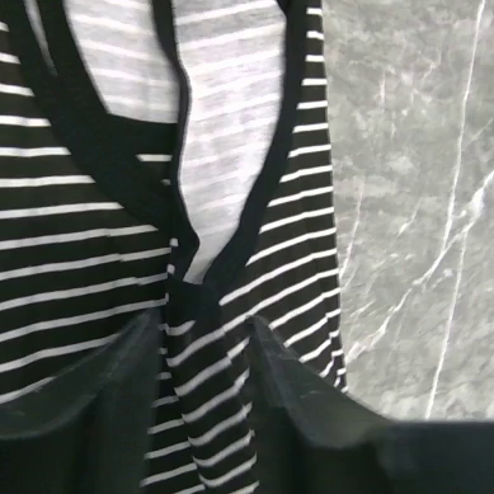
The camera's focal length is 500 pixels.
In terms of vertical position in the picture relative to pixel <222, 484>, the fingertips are further up.
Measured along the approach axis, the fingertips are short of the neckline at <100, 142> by 2.5 inches.
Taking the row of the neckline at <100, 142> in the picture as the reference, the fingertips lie below it.
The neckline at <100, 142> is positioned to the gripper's left.
